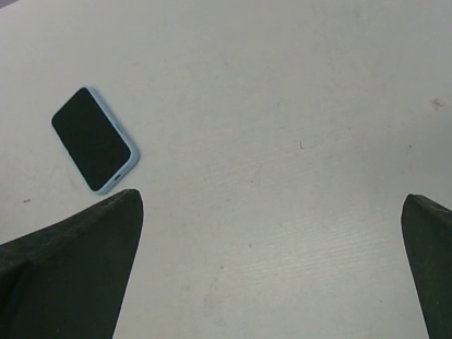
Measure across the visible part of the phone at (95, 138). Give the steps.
True span: about 7.5 cm
Edge pixels: (71, 156), (117, 123)
Apparent span = sqrt((117 - 71)^2 + (156 - 123)^2) = 57 px
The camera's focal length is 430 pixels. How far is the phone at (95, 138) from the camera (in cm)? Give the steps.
Distance = focal length * true span / apparent span = 430 * 7.5 / 57 = 56.6 cm
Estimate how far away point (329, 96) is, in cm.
46.6
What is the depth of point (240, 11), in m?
0.540
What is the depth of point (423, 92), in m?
0.434
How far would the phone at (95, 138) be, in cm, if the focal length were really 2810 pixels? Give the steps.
Distance = focal length * true span / apparent span = 2810 * 7.5 / 57 = 369.7 cm
